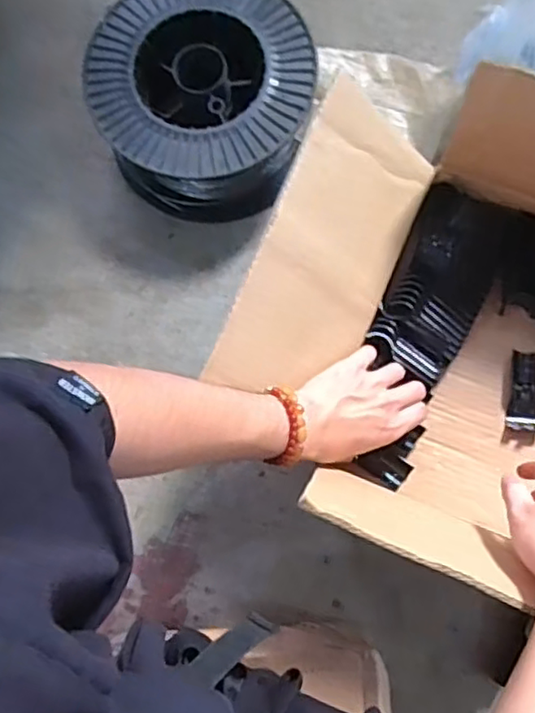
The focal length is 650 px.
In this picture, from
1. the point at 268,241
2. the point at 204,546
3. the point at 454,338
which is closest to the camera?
the point at 268,241

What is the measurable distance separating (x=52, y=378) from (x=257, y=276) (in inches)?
8.71

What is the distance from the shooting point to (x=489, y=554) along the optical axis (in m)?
0.47

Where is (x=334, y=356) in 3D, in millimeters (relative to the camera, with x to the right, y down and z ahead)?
(58, 1, 563)

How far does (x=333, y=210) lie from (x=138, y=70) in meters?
0.32

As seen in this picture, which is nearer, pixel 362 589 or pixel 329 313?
pixel 329 313

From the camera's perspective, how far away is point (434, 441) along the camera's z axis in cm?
62.5

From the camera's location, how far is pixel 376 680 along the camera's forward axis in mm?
524

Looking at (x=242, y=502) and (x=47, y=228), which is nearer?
(x=242, y=502)

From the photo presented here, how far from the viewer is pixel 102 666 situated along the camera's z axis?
21.8 cm

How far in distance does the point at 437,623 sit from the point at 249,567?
0.660 ft

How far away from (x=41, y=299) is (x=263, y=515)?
35.6 cm

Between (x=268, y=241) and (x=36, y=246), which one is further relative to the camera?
(x=36, y=246)

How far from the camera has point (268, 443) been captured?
461mm

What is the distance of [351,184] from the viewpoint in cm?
56.9

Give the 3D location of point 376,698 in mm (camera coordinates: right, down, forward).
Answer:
(91, 287, 520)

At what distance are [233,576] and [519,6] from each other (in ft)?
2.12

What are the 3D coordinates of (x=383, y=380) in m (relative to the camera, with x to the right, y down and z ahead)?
(0.101, 0.022, 0.563)

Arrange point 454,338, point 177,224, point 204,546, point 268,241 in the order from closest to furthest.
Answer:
1. point 268,241
2. point 454,338
3. point 204,546
4. point 177,224

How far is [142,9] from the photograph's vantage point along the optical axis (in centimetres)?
74.9

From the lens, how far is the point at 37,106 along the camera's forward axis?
33.18 inches

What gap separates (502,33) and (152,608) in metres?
0.70

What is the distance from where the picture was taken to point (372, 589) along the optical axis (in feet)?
2.15
